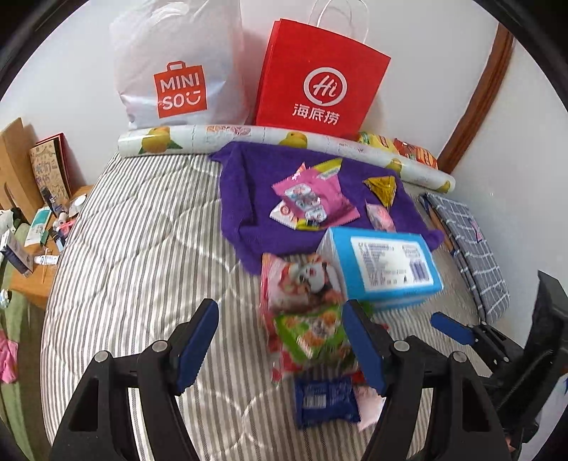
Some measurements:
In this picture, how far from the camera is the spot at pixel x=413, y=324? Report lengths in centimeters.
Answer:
That's 24.5cm.
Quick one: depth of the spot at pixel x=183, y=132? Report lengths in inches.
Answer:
It's roughly 12.1in from the lens.
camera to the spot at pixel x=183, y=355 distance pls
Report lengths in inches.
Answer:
2.7in, roughly.
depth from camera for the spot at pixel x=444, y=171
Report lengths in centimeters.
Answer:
Around 62.2cm.
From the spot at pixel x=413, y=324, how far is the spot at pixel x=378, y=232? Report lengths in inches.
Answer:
It's about 5.5in.
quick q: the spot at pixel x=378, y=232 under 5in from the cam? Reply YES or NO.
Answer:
NO
